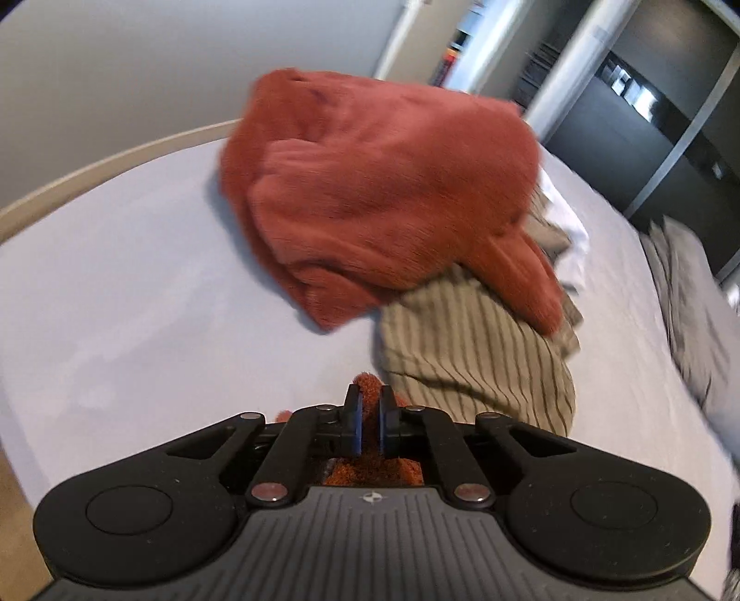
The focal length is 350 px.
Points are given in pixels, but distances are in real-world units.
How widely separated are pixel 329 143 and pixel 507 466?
297 millimetres

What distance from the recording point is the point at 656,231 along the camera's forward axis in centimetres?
101.5

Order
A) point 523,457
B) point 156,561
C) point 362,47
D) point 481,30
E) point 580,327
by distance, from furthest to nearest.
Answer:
point 481,30 → point 362,47 → point 580,327 → point 523,457 → point 156,561

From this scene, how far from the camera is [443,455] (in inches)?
2.92

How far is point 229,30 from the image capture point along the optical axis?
808 millimetres

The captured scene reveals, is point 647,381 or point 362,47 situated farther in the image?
point 362,47

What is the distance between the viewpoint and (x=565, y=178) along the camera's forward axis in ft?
3.284

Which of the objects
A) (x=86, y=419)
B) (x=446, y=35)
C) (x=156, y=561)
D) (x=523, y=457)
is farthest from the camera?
(x=446, y=35)

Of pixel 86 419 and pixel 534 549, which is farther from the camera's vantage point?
pixel 86 419

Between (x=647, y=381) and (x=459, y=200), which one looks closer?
(x=459, y=200)

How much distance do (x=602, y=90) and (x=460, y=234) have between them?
7.441 ft

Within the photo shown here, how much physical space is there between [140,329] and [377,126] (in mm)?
268

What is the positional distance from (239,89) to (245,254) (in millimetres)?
1168

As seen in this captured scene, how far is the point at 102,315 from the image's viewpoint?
0.205 m

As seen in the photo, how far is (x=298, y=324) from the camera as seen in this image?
26.8 centimetres

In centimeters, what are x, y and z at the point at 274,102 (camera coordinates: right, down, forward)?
(-9.9, -20.5, 29.0)

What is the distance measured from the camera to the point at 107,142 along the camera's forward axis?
2.520 feet

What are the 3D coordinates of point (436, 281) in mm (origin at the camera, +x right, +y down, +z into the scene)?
(54, -23, 290)

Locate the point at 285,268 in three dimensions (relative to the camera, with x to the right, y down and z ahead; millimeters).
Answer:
(-71, -32, 273)

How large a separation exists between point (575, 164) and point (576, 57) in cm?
74.6

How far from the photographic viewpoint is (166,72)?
76.3 centimetres

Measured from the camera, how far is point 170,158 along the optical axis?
0.335 meters

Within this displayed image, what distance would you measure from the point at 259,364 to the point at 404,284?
129 mm
